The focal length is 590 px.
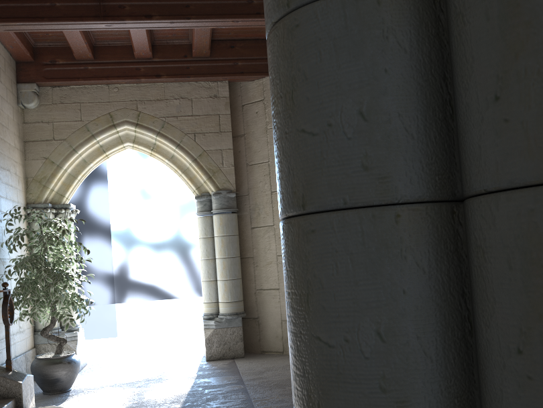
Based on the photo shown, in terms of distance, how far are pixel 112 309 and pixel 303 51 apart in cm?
1191

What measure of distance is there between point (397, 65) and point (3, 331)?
5.08 metres

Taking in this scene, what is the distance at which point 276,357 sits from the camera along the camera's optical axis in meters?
6.01

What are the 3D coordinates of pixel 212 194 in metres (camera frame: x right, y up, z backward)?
(-0.63, 0.09, -6.34)

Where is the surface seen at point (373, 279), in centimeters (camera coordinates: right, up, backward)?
(11, -8, -62)

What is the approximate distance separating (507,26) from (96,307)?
12.1 metres

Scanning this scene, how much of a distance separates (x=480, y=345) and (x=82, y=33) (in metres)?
5.50

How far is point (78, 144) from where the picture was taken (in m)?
6.16

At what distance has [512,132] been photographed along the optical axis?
1.77 feet

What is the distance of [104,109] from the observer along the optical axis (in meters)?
6.22

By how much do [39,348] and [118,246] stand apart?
7.40ft

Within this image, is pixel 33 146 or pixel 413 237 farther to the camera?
pixel 33 146

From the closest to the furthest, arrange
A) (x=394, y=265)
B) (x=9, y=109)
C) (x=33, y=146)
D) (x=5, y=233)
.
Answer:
(x=394, y=265)
(x=5, y=233)
(x=9, y=109)
(x=33, y=146)

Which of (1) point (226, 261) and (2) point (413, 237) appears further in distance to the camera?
(1) point (226, 261)

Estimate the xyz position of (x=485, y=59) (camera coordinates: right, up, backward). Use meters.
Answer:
(0.20, 0.14, -0.56)

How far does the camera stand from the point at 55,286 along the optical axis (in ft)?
15.8

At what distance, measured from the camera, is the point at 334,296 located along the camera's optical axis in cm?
64

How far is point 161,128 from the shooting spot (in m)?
6.28

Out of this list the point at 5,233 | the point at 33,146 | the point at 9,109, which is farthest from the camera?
the point at 33,146

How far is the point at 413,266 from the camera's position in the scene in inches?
24.1

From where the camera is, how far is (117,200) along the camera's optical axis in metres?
7.97

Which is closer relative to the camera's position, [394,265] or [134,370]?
[394,265]

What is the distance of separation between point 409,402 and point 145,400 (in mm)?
4236
